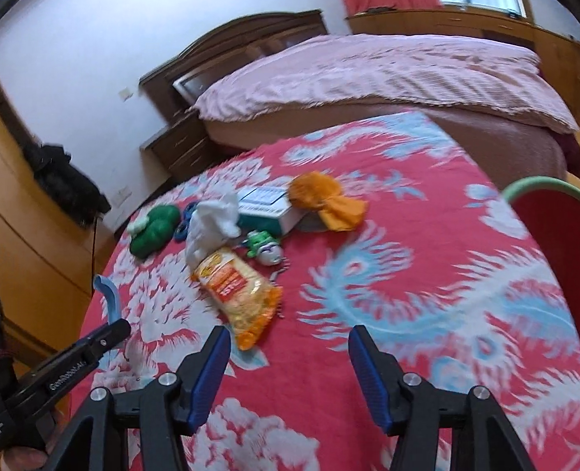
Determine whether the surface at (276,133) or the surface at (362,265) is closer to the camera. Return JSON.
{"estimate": "surface at (362,265)"}
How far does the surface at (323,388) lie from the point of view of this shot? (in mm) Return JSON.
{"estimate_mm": 129}
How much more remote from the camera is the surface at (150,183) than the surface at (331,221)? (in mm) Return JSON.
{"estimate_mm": 1612}
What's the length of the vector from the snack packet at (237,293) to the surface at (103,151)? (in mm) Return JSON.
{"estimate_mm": 2005}
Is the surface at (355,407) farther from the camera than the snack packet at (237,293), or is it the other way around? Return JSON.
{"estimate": "snack packet at (237,293)"}
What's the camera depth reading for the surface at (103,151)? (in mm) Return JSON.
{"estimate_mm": 1457}
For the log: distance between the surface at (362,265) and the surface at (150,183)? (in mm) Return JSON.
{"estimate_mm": 2068}
